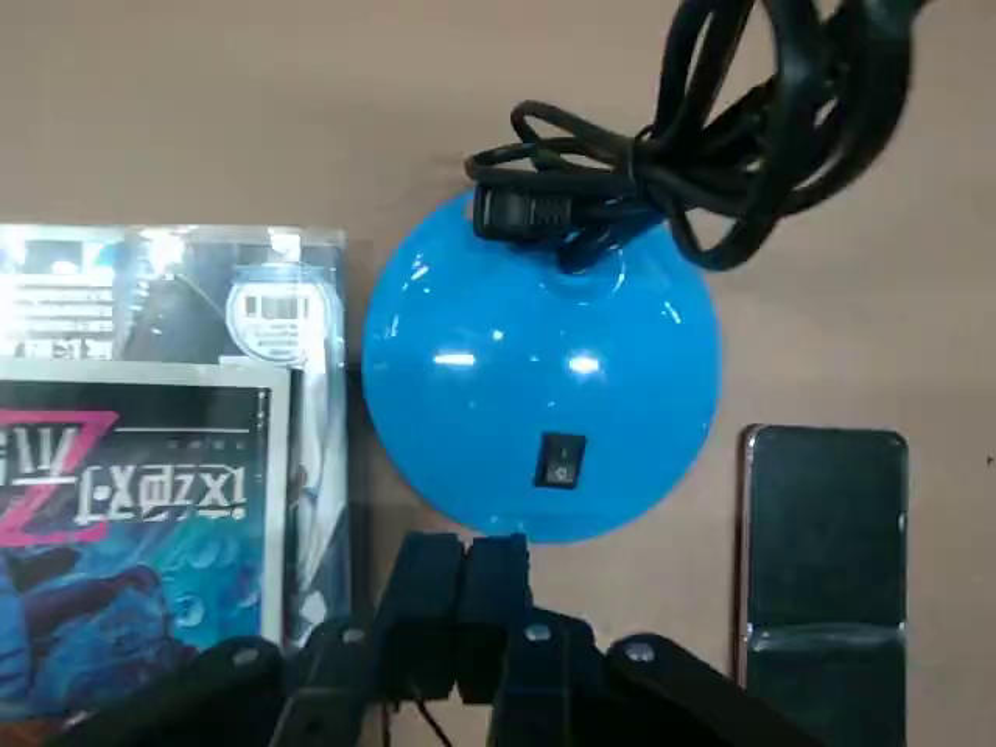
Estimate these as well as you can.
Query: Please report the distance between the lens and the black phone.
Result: approx. 24.7 cm
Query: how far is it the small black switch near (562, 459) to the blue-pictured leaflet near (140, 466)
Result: approx. 13.6 cm
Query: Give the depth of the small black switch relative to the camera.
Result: approx. 19.9 cm
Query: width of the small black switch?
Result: approx. 1.4 cm
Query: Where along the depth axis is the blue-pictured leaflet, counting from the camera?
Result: approx. 19.2 cm
